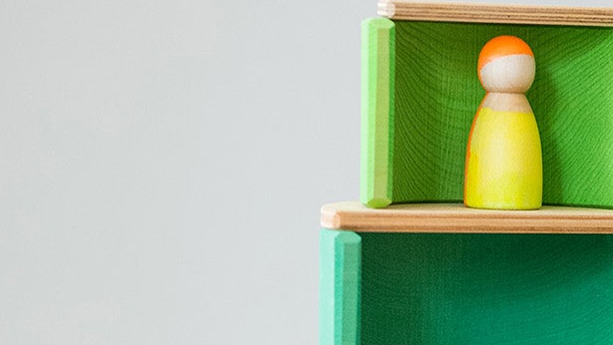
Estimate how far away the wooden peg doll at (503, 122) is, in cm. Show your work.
Edges: (503, 35), (502, 209)
Physical size ≈ 6.8 cm
Size in pixels = √((503 - 502)² + (209 - 35)²) = 174 px
Focal length ≈ 3910 px
Depth = focal length × physical size / size in pixels = 3910 × 6.8 / 174 = 152.8 cm
